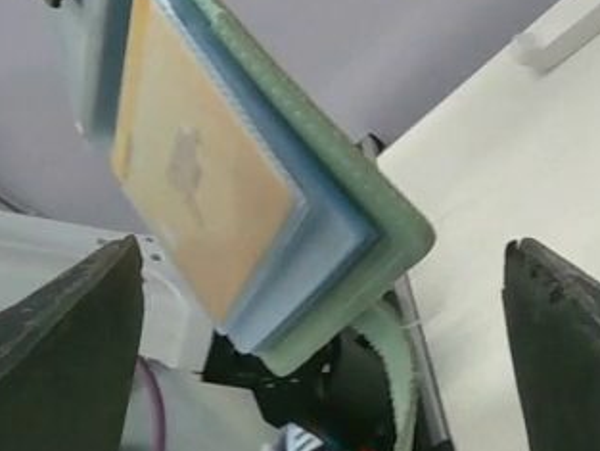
[request] Tell which is farther away: the spot at x=83, y=427 or the spot at x=591, y=60.
[reply] spot at x=591, y=60
[request] What's the distance to the spot at x=257, y=121 from the camera position in inches? Round it. Leave out the unit.
[reply] 6
[request] How much distance lies between the spot at x=303, y=263 and the spot at x=545, y=108, point to point in inches? Round it. Leave out the unit.
[reply] 19
